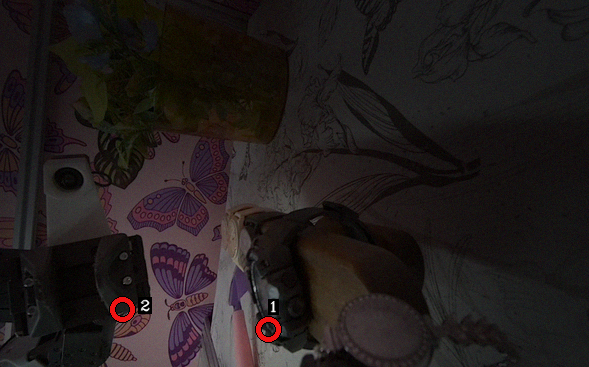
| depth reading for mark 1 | 6.9 inches |
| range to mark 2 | 11.4 inches |
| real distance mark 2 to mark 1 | 7.0 inches |
